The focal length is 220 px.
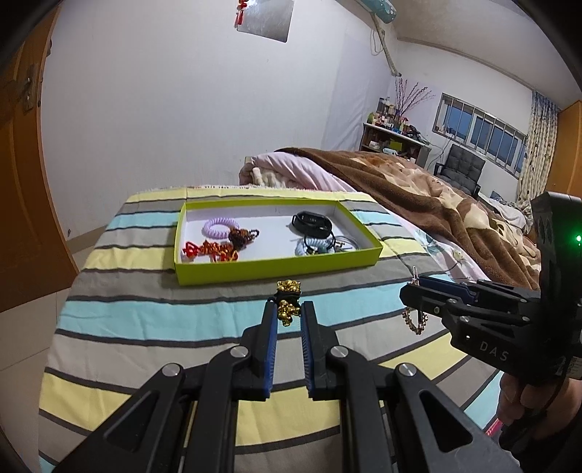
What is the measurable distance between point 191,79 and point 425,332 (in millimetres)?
1403

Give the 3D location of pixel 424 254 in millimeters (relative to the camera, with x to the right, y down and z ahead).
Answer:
(263, 8, 371)

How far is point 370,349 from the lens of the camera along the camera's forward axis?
0.686 ft

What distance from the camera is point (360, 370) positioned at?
0.06 meters

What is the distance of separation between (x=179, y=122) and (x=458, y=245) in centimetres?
138.8

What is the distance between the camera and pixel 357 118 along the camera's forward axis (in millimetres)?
2009

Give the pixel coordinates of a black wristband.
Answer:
[313,222]

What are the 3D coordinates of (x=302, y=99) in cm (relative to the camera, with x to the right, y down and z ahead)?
(11.5, -116.3, 144.1)

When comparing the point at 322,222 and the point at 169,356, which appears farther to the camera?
the point at 322,222

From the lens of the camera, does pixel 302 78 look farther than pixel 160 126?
Yes

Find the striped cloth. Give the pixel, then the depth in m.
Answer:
(146,313), 0.196 m

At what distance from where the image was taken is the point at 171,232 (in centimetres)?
31.4

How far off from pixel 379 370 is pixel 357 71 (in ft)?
8.03

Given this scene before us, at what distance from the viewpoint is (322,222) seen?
1.266ft

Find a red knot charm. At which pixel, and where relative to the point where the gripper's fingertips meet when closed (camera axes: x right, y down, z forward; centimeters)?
(209, 251), offset (-10.2, -3.4, 15.1)

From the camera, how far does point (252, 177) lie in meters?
0.78

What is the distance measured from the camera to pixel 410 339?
223 mm

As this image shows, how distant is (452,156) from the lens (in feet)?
5.92

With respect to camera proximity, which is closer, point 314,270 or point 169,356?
point 169,356

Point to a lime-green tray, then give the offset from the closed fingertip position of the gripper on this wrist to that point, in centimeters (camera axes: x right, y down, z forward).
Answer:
(276, 269), offset (-1.2, -1.2, 13.3)

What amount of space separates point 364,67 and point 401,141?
93.8 cm

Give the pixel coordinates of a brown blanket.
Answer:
[418, 189]
